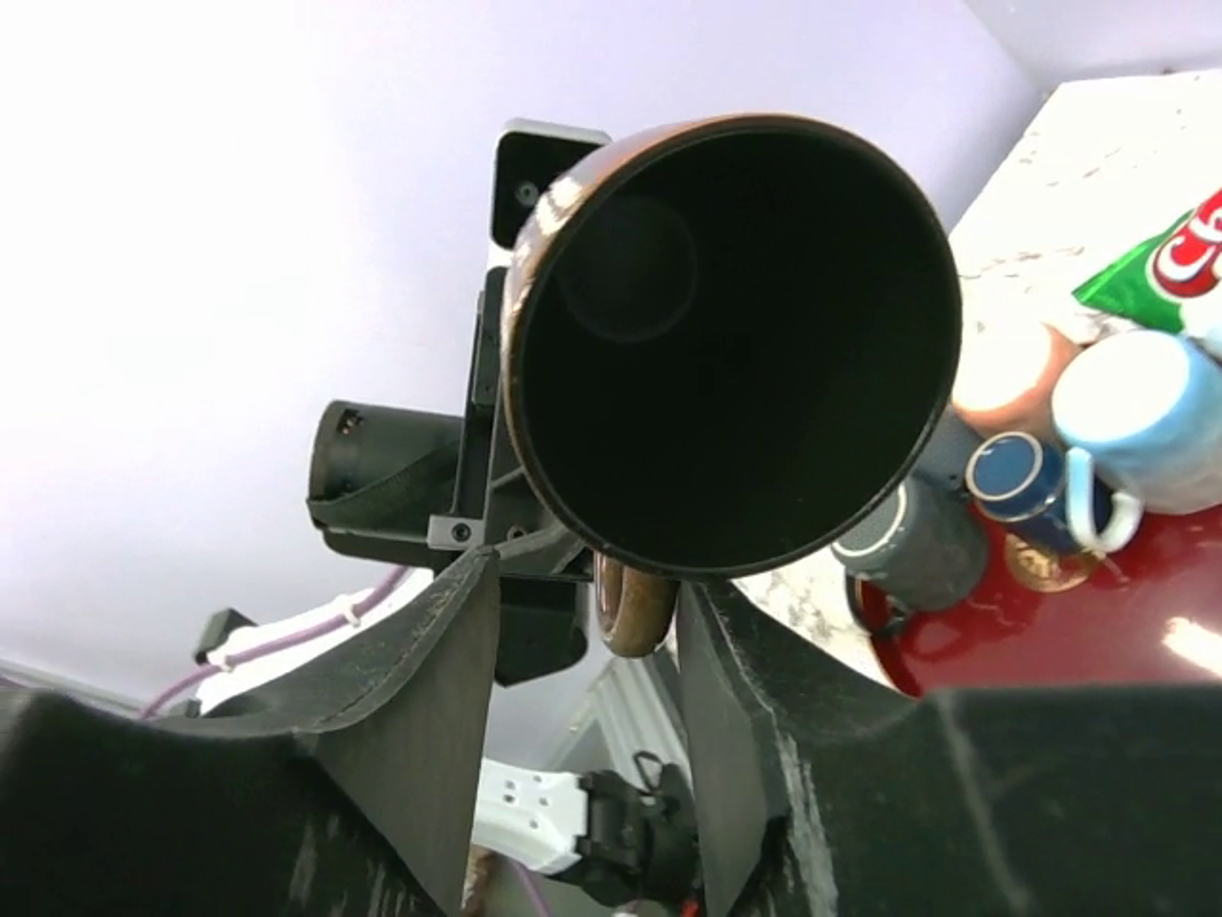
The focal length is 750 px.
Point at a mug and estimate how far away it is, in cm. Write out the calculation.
Pixel: (1024, 482)
Edges: (1025, 539), (1070, 467)
Size in pixels = sqrt((1070 - 1025)**2 + (539 - 467)**2) = 85 px
Real size ~ 5.5 cm
Depth = focal length * real size / size in pixels = 750 * 5.5 / 85 = 48.5 cm
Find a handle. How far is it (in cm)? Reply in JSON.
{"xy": [1079, 463], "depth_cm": 44.4}
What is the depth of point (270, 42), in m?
0.592
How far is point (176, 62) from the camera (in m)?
0.581
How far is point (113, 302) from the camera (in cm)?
63.0
